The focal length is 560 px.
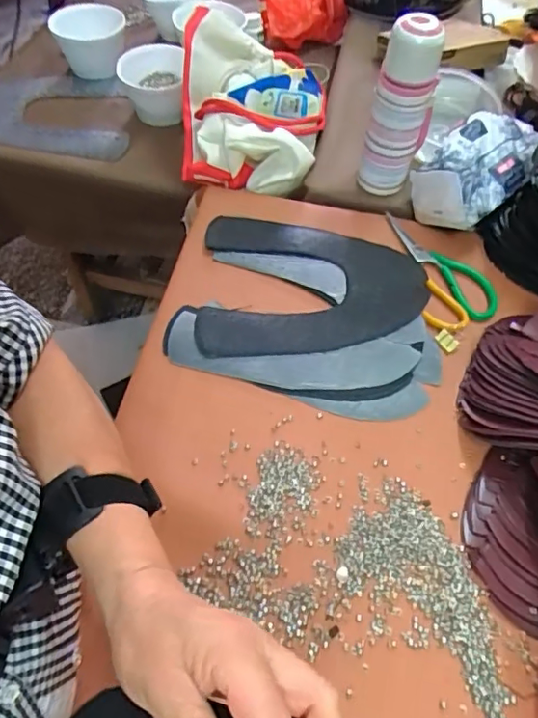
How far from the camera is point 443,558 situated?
512 millimetres

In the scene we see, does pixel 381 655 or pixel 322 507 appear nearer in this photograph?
pixel 381 655

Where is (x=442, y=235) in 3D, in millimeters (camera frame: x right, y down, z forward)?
(224, -159, 723)

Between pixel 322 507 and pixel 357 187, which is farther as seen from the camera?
pixel 357 187

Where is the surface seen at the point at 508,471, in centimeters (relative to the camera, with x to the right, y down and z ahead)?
(23.3, 10.9, 54.6)

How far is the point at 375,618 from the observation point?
1.600 ft

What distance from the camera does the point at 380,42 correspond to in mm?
899

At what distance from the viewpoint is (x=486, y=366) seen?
0.592 m

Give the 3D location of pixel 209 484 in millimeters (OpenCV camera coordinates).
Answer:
(-58, 123, 546)

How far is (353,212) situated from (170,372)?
32.9cm

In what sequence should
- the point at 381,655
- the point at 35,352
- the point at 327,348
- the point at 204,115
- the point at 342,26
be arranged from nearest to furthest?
the point at 35,352 < the point at 381,655 < the point at 327,348 < the point at 204,115 < the point at 342,26

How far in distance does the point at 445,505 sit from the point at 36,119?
0.873 m

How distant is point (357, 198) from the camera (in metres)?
0.739

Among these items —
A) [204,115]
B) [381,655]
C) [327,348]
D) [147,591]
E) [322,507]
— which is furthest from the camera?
[204,115]

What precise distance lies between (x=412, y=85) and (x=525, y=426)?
0.389 metres

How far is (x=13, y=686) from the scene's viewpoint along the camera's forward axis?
1.058 feet

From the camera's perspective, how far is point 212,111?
753 mm

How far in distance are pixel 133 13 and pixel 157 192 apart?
0.553m

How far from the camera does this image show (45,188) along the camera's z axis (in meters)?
0.855

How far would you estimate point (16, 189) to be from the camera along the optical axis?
858 millimetres

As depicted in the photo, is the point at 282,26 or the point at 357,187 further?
the point at 282,26

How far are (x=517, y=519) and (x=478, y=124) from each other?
465mm

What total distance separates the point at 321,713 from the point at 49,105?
3.234 ft
